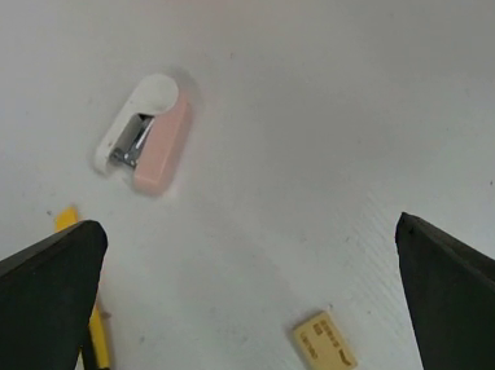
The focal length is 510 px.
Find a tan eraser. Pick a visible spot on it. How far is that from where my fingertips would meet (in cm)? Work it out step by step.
Where the fingertips would meet: at (248, 230), depth: about 14.9 cm
Tan eraser: at (322, 348), depth: about 26.8 cm
Ahead = object depth - fingertip depth = 26.8 - 14.9 = 11.9 cm
Right of the fingertips: about 3.4 cm
Down from the fingertips: about 7.8 cm
Straight-line distance = sqrt(ahead^2 + right^2 + down^2) = sqrt(11.9^2 + 3.4^2 + 7.8^2) = 14.6 cm
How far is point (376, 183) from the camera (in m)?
0.302
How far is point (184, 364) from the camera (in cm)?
28.0
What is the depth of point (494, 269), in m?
0.101
